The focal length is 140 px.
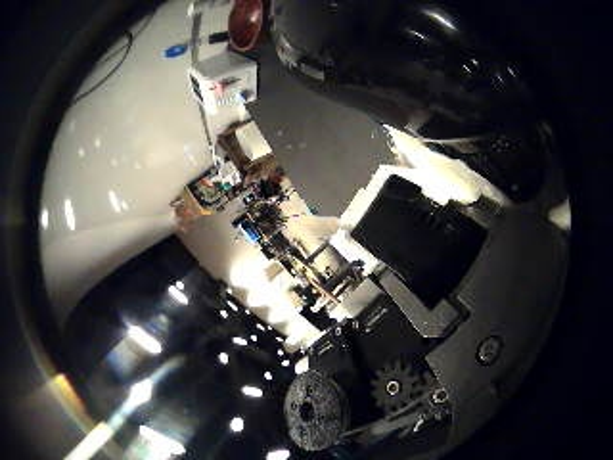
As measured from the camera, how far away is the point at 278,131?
0.479 meters

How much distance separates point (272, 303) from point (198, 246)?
398.2 centimetres

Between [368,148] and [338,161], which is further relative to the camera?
[338,161]

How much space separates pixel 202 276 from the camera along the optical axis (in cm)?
464.7

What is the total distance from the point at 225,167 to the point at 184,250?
5.580m

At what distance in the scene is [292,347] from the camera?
17.704ft

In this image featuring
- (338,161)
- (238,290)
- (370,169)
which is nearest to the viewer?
(370,169)

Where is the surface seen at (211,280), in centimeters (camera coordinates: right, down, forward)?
(-373.5, 218.3, 501.7)

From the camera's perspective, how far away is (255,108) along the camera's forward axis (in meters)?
0.476

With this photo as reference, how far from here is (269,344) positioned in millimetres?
4883

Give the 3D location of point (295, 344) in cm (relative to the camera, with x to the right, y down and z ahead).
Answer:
(-37.9, 532.1, 542.6)

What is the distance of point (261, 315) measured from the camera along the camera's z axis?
604.2 centimetres

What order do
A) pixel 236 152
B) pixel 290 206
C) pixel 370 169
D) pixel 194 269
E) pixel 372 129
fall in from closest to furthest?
pixel 372 129, pixel 370 169, pixel 236 152, pixel 290 206, pixel 194 269

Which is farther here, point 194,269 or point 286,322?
point 286,322

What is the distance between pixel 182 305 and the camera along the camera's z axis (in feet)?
9.686

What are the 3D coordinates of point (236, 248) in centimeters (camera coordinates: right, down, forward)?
(-267.2, 84.9, 537.6)

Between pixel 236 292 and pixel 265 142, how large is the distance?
649.6 centimetres

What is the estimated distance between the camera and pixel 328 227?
8.150ft

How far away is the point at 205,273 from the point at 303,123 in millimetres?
6489

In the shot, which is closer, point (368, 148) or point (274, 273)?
point (368, 148)

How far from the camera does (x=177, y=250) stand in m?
4.267

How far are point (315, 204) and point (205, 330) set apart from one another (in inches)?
190.36

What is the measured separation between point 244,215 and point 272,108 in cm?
508.4
